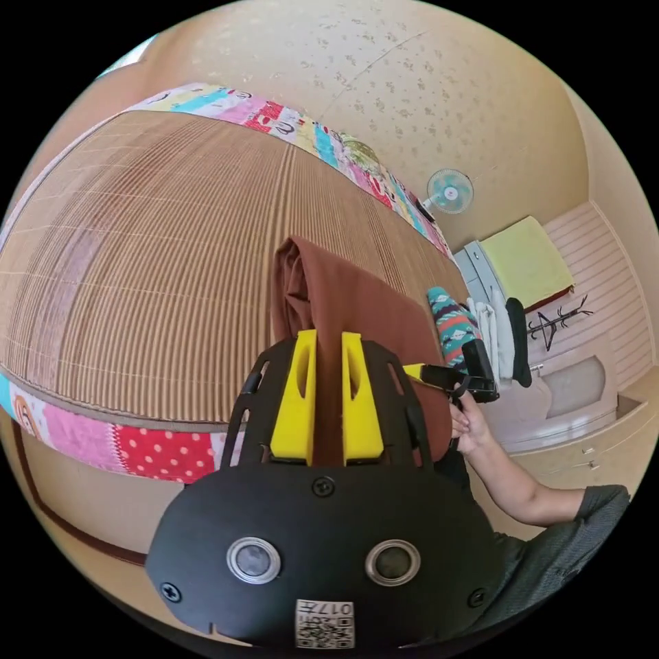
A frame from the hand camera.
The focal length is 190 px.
Query: Less than 40 cm between the lens and pixel (179, 354)? True or false?
Result: True
Query: Okay, pixel (447, 208) versus pixel (313, 199): which one's closer to the camera?
Result: Pixel (313, 199)
Query: Calculate the distance from pixel (313, 199) to pixel (493, 239).
Result: 279.3 cm
Query: Which one's nearer, pixel (195, 246) or pixel (493, 239)?
Result: Pixel (195, 246)
Query: Give me the direct distance from pixel (191, 413) to pixel (443, 199).
Result: 202.8 cm
Query: Work out which of pixel (191, 413) and pixel (443, 199) is closer to the camera.
Result: Pixel (191, 413)
